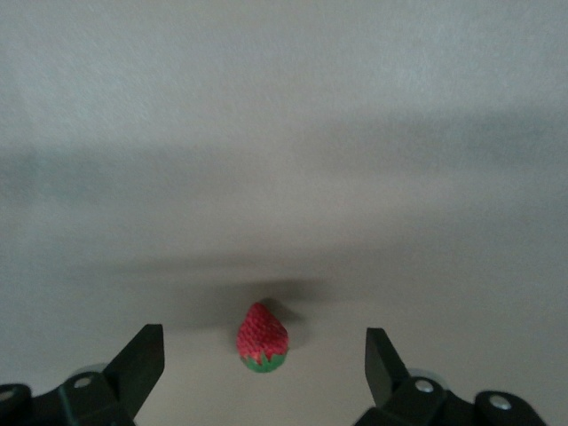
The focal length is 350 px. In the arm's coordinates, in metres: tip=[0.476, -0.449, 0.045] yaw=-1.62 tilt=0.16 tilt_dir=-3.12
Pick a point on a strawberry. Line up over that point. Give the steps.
Strawberry: pixel (261, 337)
Spot straight below the gripper: (269, 295)
Error right in the picture ≈ -0.004 m
Error up in the picture ≈ -0.016 m
Picture right, in the arm's axes = (cos(yaw), sin(yaw)) = (cos(-1.62), sin(-1.62)) = (-0.049, -0.999)
Picture up, in the arm's axes = (-sin(yaw), cos(yaw)) = (0.999, -0.049)
Move = error right · picture right + error up · picture up = -0.004 · (-0.049, -0.999) + (-0.016) · (0.999, -0.049) = (-0.016, 0.005) m
Goal = tip + move = (0.476, -0.449) + (-0.016, 0.005) = (0.460, -0.444) m
Distance to move = √((-0.016)² + 0.005²) = 0.017 m
Lined up before the move (within 0.02 m)? 0.017 < 0.02, so yes
